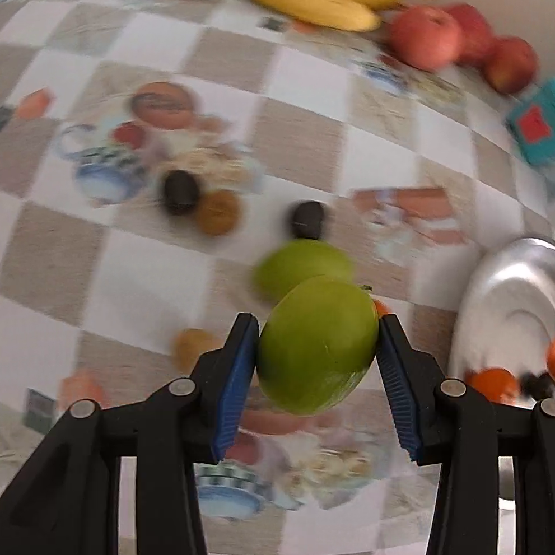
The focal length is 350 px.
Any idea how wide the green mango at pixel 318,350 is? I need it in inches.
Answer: It's about 1.4 in across.
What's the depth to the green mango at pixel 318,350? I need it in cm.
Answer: Somewhere near 9.7 cm.
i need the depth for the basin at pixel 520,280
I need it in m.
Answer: The depth is 0.267 m.
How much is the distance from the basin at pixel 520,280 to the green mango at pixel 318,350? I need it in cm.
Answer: 25.1 cm
